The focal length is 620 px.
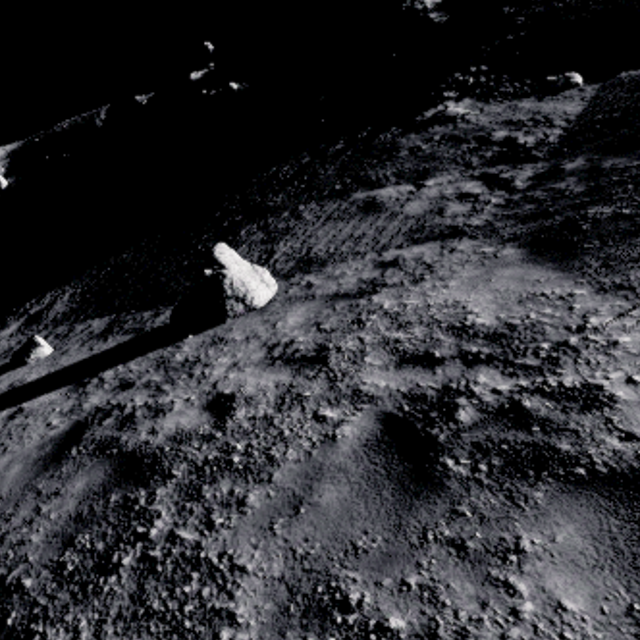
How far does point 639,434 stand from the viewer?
3.72m

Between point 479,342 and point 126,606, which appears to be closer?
point 126,606

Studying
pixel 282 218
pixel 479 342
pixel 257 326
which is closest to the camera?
pixel 479 342

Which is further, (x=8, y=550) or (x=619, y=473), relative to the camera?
(x=8, y=550)

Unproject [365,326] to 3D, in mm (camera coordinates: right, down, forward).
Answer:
(461, 117, 6976)

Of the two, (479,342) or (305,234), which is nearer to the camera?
(479,342)

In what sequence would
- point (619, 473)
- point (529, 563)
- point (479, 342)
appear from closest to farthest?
point (529, 563) → point (619, 473) → point (479, 342)

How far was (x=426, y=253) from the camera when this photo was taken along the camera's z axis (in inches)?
363

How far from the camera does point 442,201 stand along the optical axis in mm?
11641

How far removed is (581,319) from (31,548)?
16.1 ft

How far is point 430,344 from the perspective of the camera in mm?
5925

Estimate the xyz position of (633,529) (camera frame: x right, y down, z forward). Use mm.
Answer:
(1478, 1015, 3031)

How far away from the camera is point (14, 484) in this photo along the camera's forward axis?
230 inches

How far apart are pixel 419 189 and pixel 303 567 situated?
34.7ft

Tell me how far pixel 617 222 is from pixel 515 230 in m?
1.47

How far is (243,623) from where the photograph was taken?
3.10 meters

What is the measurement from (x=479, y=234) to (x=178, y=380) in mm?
4673

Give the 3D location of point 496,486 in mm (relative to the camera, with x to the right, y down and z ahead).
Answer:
(1000, 974, 3595)

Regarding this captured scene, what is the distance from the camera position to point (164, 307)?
1258 cm

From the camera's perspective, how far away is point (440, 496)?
365 cm

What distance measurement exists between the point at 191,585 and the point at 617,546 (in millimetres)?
2307

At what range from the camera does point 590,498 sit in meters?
3.30

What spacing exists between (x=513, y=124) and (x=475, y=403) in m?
12.0
